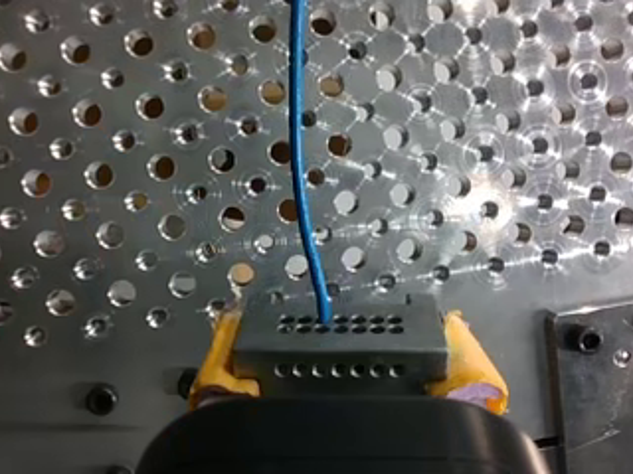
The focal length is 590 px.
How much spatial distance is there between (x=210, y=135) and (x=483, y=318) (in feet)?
0.381

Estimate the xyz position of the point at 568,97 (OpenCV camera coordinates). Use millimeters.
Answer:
(89, -49, 210)

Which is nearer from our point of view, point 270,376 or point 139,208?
point 270,376

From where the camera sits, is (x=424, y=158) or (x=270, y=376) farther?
(x=424, y=158)

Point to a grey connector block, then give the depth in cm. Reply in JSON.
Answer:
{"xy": [341, 348], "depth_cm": 11.7}

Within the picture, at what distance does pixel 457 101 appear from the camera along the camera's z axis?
0.679ft

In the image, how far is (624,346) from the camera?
21.5 centimetres

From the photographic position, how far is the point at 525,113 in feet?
0.687

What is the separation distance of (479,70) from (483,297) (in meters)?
0.080

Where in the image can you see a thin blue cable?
(297, 149)

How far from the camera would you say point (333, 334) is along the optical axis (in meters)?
0.121

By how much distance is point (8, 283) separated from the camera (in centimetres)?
19.9

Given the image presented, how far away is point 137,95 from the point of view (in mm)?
197

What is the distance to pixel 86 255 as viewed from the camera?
20.1 cm

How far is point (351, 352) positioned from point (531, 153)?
0.421 feet

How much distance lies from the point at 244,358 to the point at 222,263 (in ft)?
0.294

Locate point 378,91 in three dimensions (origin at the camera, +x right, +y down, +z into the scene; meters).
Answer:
(0.021, -0.050, 0.204)

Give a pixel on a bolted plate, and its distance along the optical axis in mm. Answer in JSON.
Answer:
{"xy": [614, 380], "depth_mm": 215}

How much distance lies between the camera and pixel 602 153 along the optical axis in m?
0.213
